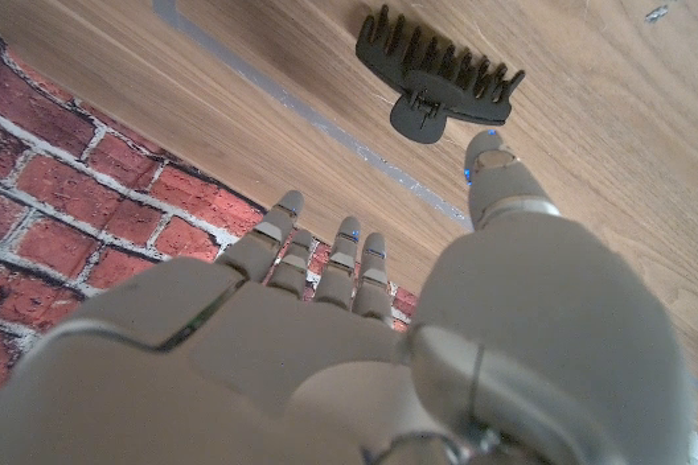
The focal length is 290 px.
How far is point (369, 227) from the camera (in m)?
0.443
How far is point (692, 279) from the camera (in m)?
0.299
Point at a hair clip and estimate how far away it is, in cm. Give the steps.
Position in the image: (438, 77)
Edge pixels: (356, 52), (504, 123)
Apparent span = √((504 - 356)² + (123 - 52)²) = 164 px
Real span ≈ 10.7 cm
Distance = focal length · real span / apparent span = 290 · 10.7 / 164 = 18.9 cm
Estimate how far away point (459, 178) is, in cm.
29.6
